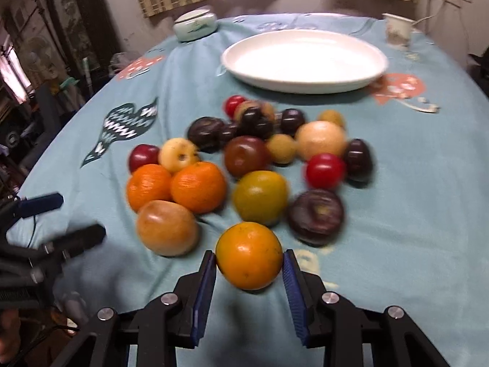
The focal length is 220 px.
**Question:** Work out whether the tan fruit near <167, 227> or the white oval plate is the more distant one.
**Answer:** The white oval plate.

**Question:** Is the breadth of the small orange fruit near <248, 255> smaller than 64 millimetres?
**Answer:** Yes.

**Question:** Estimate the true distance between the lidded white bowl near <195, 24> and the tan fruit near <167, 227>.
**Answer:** 644 millimetres.

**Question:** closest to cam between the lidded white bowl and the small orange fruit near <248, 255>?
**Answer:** The small orange fruit.

